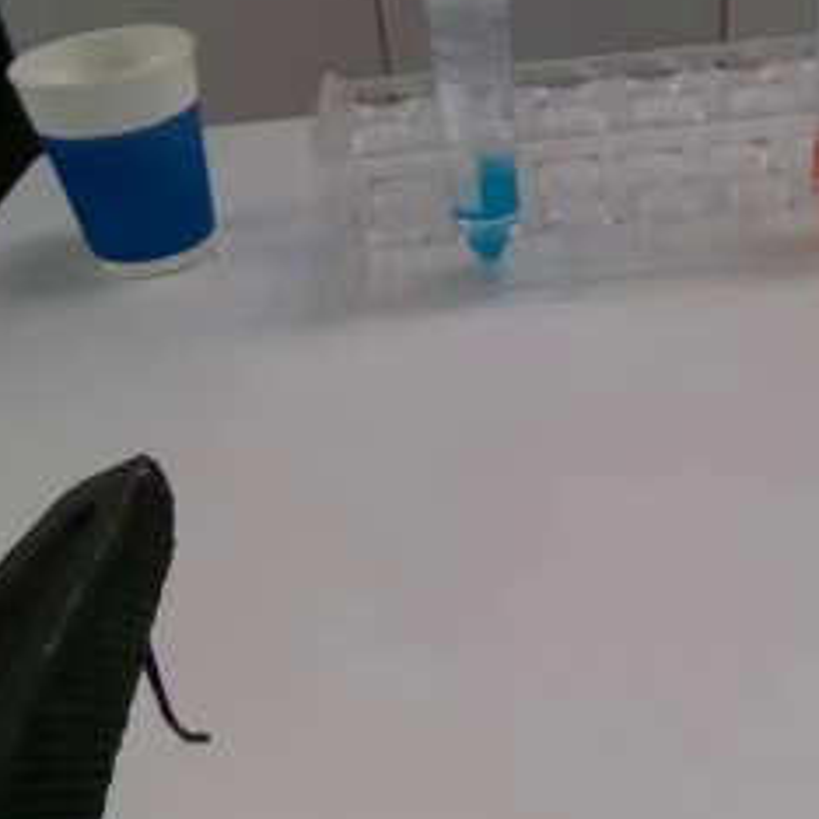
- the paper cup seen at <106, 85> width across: 6cm
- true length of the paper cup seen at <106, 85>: 10cm
